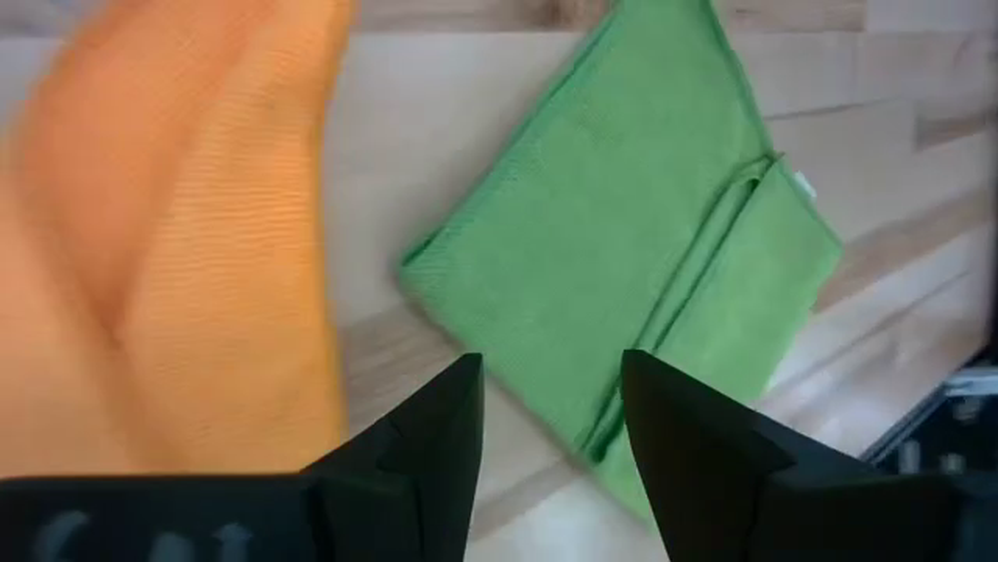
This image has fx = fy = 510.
Question: Using the yellow towel at pixel (167, 353) as the anchor, which vertical direction in the image is the green towel at pixel (635, 236)? Pick up or down.
[A] up [B] down
Answer: A

Question: do the fingertips undershoot the yellow towel at pixel (167, 353) when the gripper goes 4cm forward?
[A] Yes [B] No
Answer: B

Question: Is the yellow towel at pixel (167, 353) hovering to the left of the claw?
[A] No [B] Yes
Answer: B

Question: gripper left or right of the green towel at pixel (635, 236)?
[A] left [B] right
Answer: A

